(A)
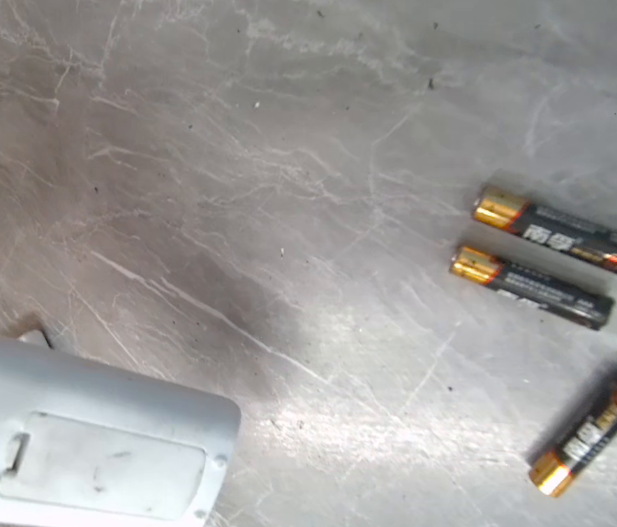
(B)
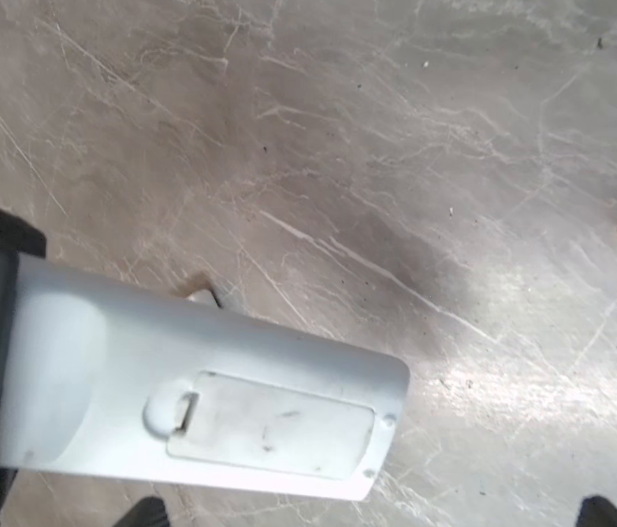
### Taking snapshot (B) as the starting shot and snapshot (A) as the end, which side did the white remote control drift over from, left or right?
right

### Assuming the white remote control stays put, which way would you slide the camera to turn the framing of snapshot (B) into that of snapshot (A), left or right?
right

